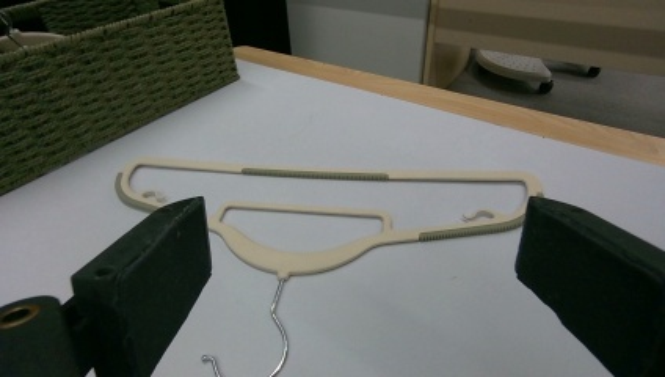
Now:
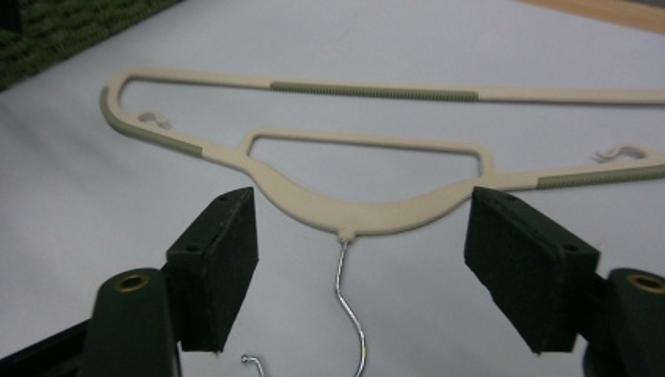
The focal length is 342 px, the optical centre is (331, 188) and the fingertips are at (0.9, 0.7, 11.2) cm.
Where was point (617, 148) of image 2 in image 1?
[475, 212]
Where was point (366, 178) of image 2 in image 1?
[302, 235]
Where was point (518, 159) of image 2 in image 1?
[410, 220]
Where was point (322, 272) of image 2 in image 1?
[264, 301]
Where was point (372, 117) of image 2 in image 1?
[312, 192]
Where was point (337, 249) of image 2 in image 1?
[276, 285]
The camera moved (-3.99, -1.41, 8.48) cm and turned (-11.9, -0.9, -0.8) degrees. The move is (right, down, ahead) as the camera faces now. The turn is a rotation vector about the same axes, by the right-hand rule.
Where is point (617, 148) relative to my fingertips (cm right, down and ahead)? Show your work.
Match in image 1: (475, 212)
Lens distortion: small
With the camera's turn undone = (475, 212) rotated by (11.9, 0.9, 0.8) degrees = (482, 143)
Shift in x = 482 - 617 = -135 px
Pixels from centre = 482 - 331 = 151 px
Depth = (focal length * move right - pixels from centre * move ahead) / shift = (342 * (-3.99) - 151 * 8.48) / (-135) = (-1364.58 - 1280.48) / (-135) = -2645.06 / (-135) = 19.6 cm
Right of the camera = (x - centre x) * depth / focal length = (617 - 331) * 19.6 / 342 = 16.4 cm
Down from the camera = (y - centre y) * depth / focal length = (148 - 188) * 19.6 / 342 = -2.3 cm
From the fingertips = (right, down, depth) - fingertips = (16.4, -2.3, 19.6) - (0.9, 0.7, 11.2) = (15.5, -3.0, 8.4) cm
Would closing now pinch that exact spot? no
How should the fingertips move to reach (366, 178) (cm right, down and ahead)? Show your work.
Match in image 1: (302, 235)
Lens distortion: small
With the camera's turn undone = (302, 235) rotated by (11.9, 0.9, 0.8) degrees = (307, 163)
Shift in x = 307 - 366 = -59 px
Pixels from centre = 307 - 331 = -24 px
Depth = (focal length * move right - pixels from centre * move ahead) / shift = (342 * (-3.99) - (-24) * 8.48) / (-59) = (-1364.58 - (-203.52)) / (-59) = -1161.06 / (-59) = 19.7 cm
Right of the camera = (x - centre x) * depth / focal length = (366 - 331) * 19.7 / 342 = 2.0 cm
Down from the camera = (y - centre y) * depth / focal length = (178 - 188) * 19.7 / 342 = -0.6 cm
From the fingertips = (right, down, depth) - fingertips = (2.0, -0.6, 19.7) - (0.9, 0.7, 11.2) = (1.1, -1.3, 8.5) cm
Would closing now pinch that exact spot? no
